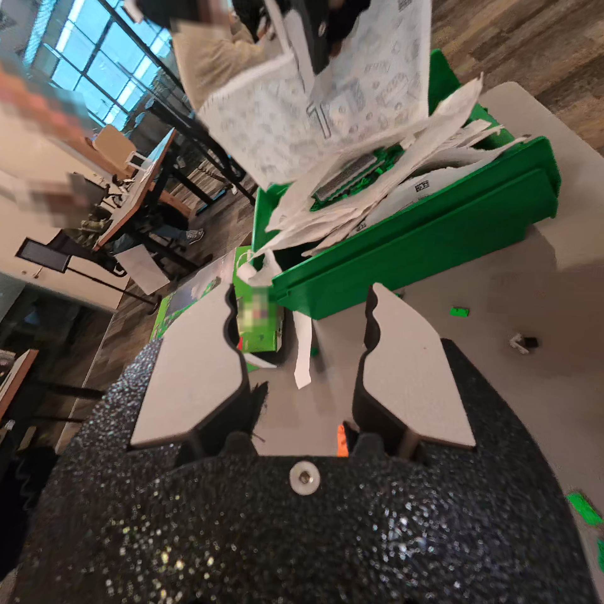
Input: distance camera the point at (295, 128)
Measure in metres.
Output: Close to 0.275m.
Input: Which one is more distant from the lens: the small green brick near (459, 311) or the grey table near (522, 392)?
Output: It's the small green brick.
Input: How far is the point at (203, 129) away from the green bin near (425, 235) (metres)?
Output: Roughly 2.081m in a straight line.
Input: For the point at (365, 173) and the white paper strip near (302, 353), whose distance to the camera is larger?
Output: That's the white paper strip near (302, 353).
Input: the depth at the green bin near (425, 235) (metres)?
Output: 0.240m from the camera.
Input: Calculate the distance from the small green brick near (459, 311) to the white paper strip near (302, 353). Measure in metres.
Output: About 0.199m apart.
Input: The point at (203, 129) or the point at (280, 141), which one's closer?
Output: The nearer one is the point at (280, 141).
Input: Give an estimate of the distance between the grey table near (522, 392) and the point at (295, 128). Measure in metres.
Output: I'd say 0.336m.
